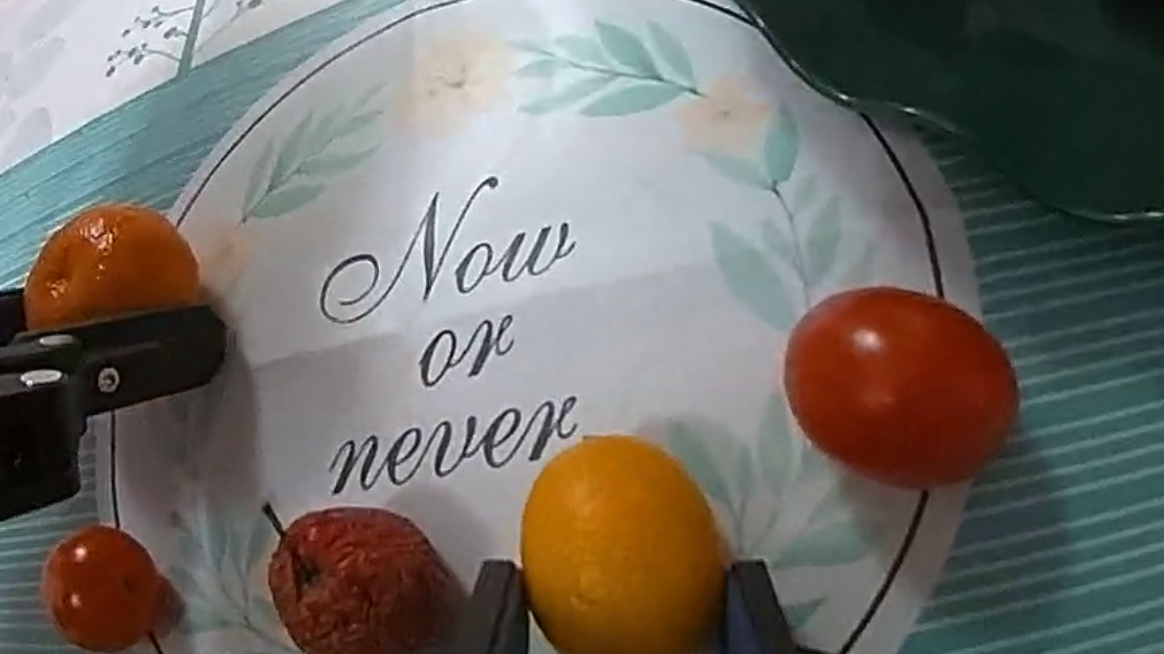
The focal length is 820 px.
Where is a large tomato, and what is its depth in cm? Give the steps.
Position in the image: (898, 383)
Opposite edges: (864, 477), (934, 295)
Apparent size = √((934 − 864)² + (477 − 295)²) = 195 px
Physical size ≈ 2.8 cm
Depth = focal length × physical size / apparent size = 820 × 2.8 / 195 = 11.8 cm
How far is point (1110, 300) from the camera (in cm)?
12.9
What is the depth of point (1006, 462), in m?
0.126
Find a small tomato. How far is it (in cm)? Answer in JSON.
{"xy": [101, 590], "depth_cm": 14.1}
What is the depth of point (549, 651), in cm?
13.5
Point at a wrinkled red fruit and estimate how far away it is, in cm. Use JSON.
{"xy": [356, 590], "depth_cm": 12.2}
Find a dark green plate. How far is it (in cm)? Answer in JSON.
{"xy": [1131, 117], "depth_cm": 12.9}
